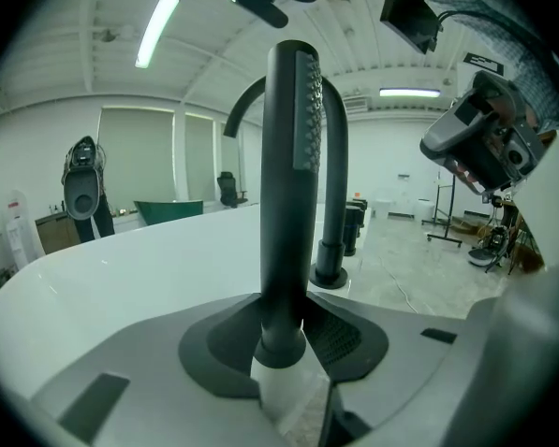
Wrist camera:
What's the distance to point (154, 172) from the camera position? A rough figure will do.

Somewhere near 2.1 m.

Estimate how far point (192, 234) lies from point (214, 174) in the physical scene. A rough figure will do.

It's about 3.1 m.

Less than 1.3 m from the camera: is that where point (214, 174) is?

nope

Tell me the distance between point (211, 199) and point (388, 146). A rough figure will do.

approx 4.6 m

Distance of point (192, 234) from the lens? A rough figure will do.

It's about 0.6 m away.

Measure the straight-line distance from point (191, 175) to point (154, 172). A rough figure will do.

~0.8 m

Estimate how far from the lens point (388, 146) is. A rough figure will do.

The depth is 2.8 m.

